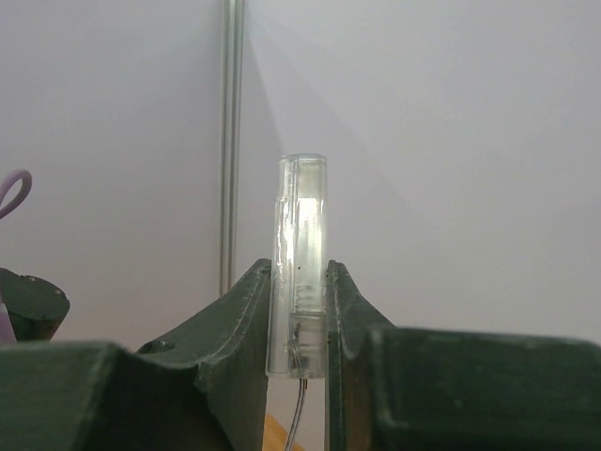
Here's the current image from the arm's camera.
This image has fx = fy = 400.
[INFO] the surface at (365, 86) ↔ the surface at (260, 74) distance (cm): 29.9
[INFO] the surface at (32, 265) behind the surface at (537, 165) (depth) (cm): 32.1
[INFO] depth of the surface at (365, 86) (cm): 62.8
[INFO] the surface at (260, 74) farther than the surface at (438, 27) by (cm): 31.6
